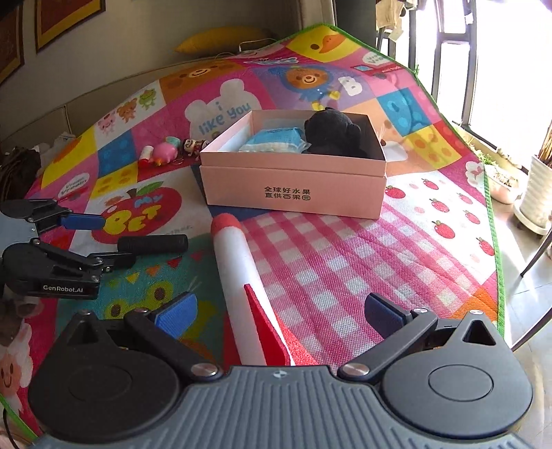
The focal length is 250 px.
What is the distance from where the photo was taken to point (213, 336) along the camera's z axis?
170mm

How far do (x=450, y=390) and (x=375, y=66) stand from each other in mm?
640

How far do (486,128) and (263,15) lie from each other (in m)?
2.227

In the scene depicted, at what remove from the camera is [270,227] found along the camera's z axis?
0.865 ft

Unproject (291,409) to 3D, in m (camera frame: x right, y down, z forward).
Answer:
(0.002, 0.036, 0.044)

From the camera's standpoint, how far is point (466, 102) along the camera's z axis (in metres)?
1.844

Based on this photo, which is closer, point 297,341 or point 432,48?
point 297,341

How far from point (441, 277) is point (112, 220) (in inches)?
15.22

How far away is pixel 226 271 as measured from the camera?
184mm

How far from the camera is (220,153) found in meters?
0.256

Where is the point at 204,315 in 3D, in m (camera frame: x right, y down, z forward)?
(-0.058, 0.063, 0.186)

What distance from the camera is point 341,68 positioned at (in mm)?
474

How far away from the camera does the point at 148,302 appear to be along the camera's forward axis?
0.195 meters

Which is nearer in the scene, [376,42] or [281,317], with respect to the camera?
[281,317]

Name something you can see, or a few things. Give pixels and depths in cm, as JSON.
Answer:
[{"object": "cartoon play mat", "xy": [345, 276], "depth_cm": 21.0}]

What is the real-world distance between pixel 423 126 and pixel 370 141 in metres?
0.242

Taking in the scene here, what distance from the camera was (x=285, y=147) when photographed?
1.028 feet

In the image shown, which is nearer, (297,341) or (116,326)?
(116,326)
